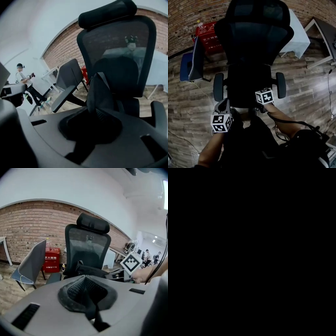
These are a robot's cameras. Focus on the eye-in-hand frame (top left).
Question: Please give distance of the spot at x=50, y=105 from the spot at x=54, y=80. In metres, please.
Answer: I'd say 1.279 m.

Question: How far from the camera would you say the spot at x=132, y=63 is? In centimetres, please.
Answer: Its depth is about 17.8 cm.

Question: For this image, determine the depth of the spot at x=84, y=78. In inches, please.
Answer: I'd say 47.9 in.

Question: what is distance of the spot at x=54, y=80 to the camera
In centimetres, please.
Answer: Close to 231.8 cm.

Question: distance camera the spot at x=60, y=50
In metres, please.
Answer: It's about 1.127 m away.

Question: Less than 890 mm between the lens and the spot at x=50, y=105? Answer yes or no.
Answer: No.

